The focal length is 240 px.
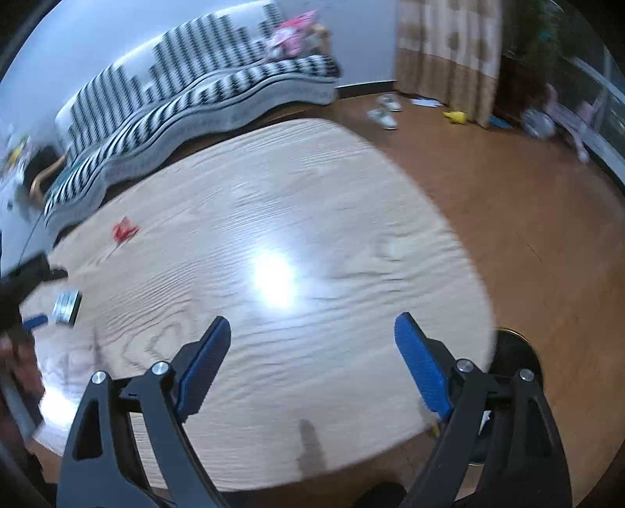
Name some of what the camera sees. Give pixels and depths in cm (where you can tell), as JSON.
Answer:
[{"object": "red scrap", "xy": [124, 231], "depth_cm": 30.5}, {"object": "wrapper", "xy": [66, 306]}, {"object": "black gold-rimmed bin", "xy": [515, 351]}, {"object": "yellow toy", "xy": [455, 116], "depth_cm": 121.7}, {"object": "curtain", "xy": [449, 50]}, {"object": "black-and-white striped sofa", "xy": [187, 93], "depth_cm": 77.3}]

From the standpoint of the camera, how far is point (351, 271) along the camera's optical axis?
216mm

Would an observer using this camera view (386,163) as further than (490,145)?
No

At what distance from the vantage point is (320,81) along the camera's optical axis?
80.1 cm

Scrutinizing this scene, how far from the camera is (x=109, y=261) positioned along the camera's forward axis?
286mm

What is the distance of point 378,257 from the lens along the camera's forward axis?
0.721 feet

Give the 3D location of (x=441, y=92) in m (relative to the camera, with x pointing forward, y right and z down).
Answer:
(1.354, 1.013, -1.284)

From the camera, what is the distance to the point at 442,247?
0.21m

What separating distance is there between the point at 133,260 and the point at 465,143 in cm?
155.1

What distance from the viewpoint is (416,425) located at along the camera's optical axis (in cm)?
13.2

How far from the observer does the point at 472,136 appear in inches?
44.29

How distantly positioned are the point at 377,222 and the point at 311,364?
0.508 ft

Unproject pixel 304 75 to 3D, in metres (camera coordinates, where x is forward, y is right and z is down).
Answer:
(0.767, -0.033, -0.728)

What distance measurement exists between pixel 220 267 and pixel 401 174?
249mm

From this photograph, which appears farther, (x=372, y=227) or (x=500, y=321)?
(x=500, y=321)

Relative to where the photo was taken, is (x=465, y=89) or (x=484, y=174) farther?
(x=465, y=89)

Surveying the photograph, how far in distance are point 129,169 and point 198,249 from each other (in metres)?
0.86

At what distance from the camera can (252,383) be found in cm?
16.9
